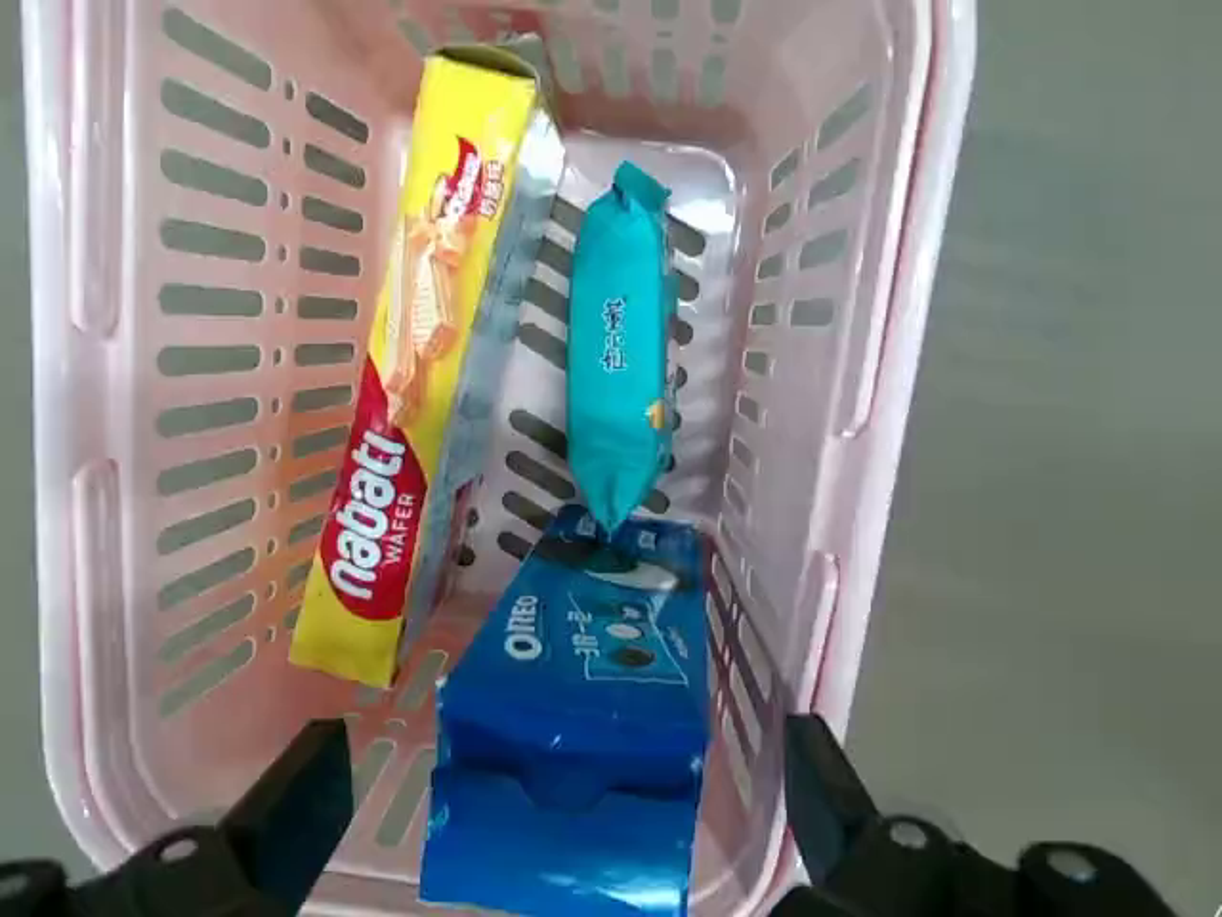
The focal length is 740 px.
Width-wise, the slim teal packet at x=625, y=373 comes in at 3.6 cm.
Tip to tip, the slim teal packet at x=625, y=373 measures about 13.1 cm.
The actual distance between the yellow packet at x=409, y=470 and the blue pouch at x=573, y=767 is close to 10.9 cm.
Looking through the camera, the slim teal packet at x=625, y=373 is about 26.8 cm away.
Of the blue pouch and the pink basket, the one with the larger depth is the pink basket.
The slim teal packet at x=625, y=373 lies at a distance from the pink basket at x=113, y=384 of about 15.5 cm.
